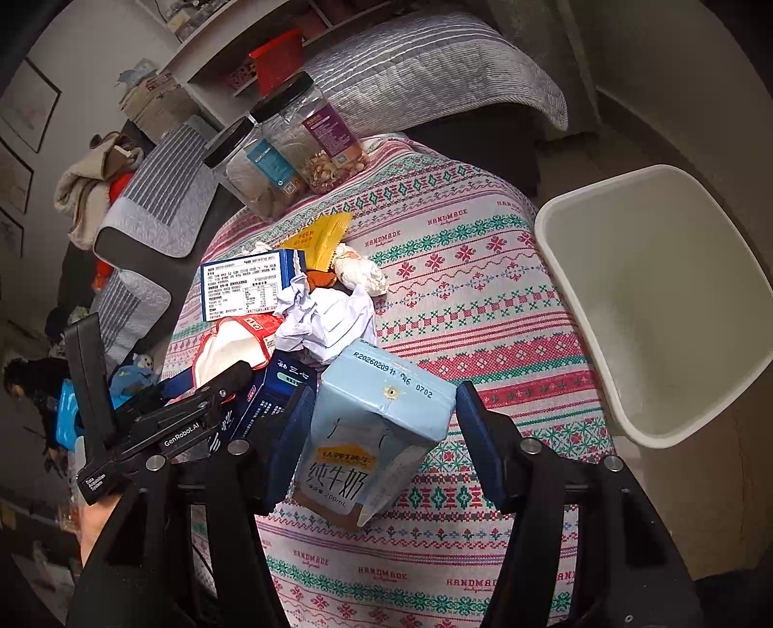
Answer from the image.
To pick up the white wad located at (359,271), how wide is it across? (Unit: meters) Return JSON. -> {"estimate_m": 0.031}
Next: overall length of the white wad located at (359,271). (Unit: meters) Return JSON. -> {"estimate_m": 0.062}
Let me know the depth of the yellow wrapper located at (319,237). (Unit: meters) Return JSON. -> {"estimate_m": 0.285}
how far away is the white wad located at (359,271) from the striped cloth located at (458,300)
(Unit: meters) Return JSON. -> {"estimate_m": 0.089}
What's the z-distance of the light blue milk carton located at (377,425) from the camera? (Unit: meters) Return JSON. -> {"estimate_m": 0.107}
